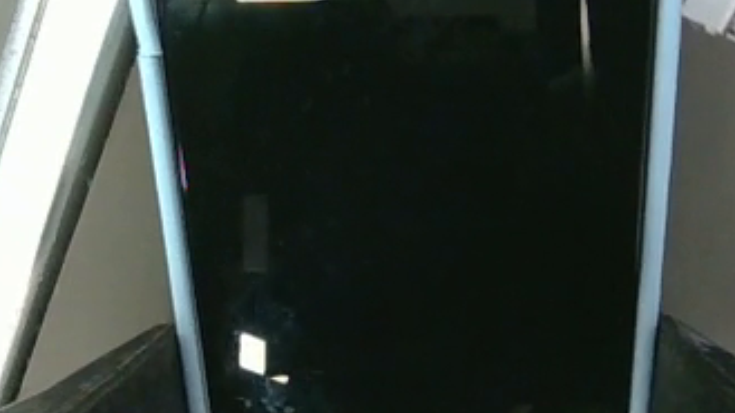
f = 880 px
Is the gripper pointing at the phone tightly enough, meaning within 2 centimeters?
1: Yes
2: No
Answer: 2
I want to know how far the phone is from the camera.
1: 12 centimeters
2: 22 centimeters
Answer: 1
